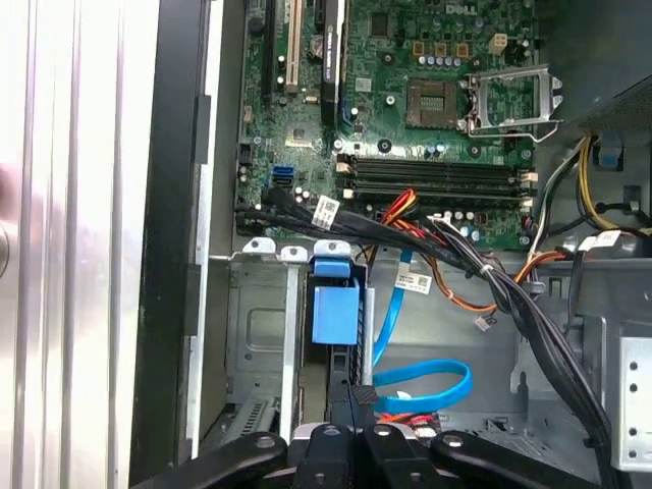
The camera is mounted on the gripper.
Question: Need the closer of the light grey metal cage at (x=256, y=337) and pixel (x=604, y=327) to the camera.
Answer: pixel (x=604, y=327)

